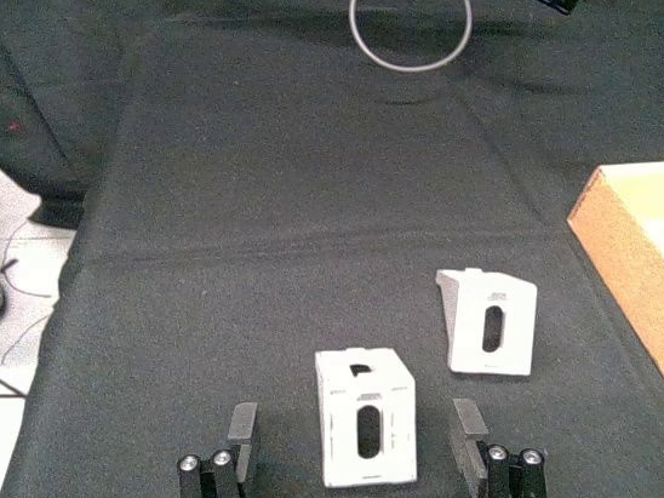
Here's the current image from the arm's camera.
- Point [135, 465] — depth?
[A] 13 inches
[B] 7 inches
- B
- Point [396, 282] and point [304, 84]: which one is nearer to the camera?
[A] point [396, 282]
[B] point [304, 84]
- A
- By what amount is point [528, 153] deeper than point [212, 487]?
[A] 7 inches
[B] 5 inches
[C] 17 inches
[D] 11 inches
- A
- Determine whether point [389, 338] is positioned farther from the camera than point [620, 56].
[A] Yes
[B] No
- B
